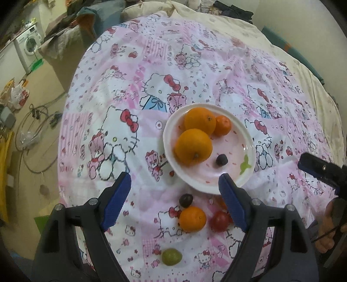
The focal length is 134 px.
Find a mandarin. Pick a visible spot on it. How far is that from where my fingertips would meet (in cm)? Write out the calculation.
Where the fingertips would meet: at (174, 174), depth ≈ 13.1 cm
Mandarin: at (222, 125), depth ≈ 26.2 cm
Ahead = object depth − fingertip depth = 26.2 − 13.1 = 13.1 cm
Right of the fingertips ≈ 10.0 cm
Down from the fingertips ≈ -6.3 cm
Straight-line distance = √(ahead² + right² + down²) = √(13.1² + 10.0² + (-6.3)²) = 17.6 cm
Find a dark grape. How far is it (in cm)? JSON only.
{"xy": [221, 159], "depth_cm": 24.3}
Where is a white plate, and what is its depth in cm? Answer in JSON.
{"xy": [245, 139], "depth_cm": 27.3}
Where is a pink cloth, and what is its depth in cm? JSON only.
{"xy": [195, 71], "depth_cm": 34.7}
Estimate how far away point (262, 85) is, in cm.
39.3
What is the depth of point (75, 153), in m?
0.213
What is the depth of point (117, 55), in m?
0.309
